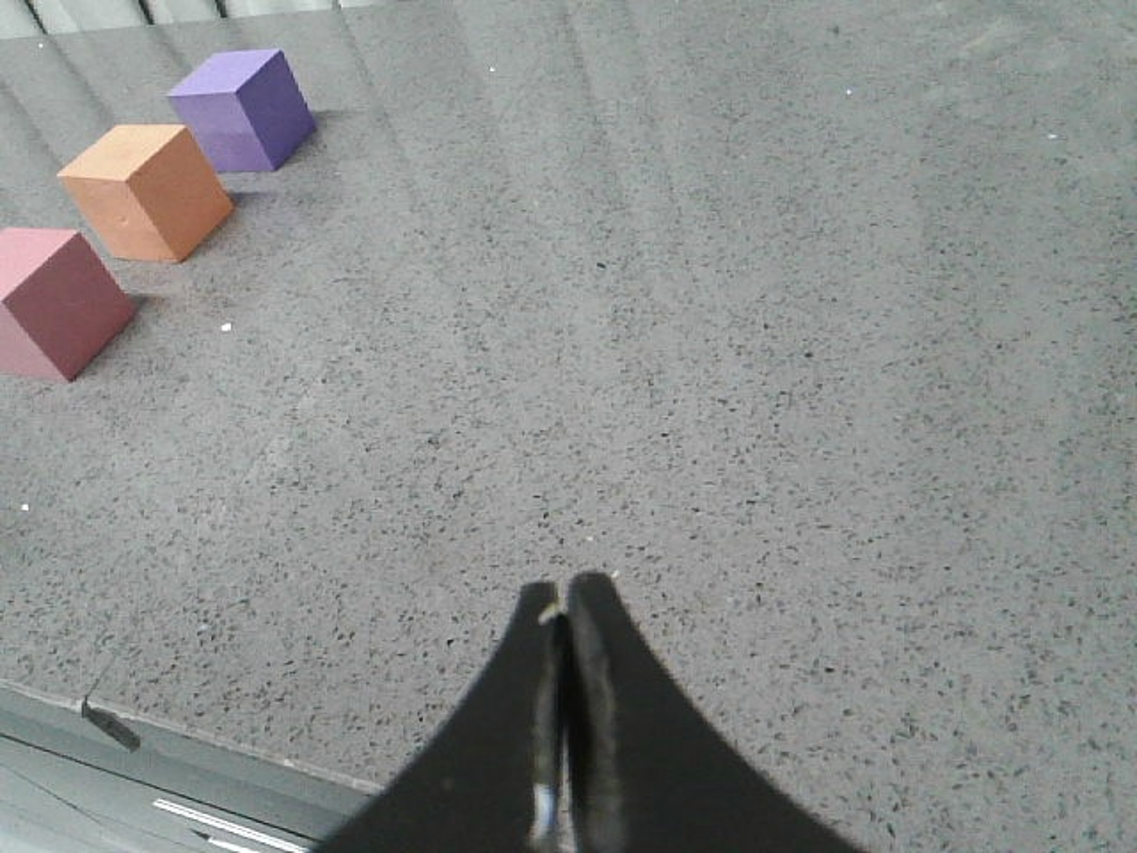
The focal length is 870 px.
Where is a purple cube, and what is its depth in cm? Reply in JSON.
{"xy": [242, 107], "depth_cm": 58.1}
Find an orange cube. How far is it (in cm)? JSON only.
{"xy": [144, 185], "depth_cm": 51.9}
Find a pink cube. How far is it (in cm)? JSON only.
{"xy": [64, 306], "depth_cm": 47.6}
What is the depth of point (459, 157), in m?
0.57
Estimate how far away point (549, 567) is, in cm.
33.2
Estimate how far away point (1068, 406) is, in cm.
33.1
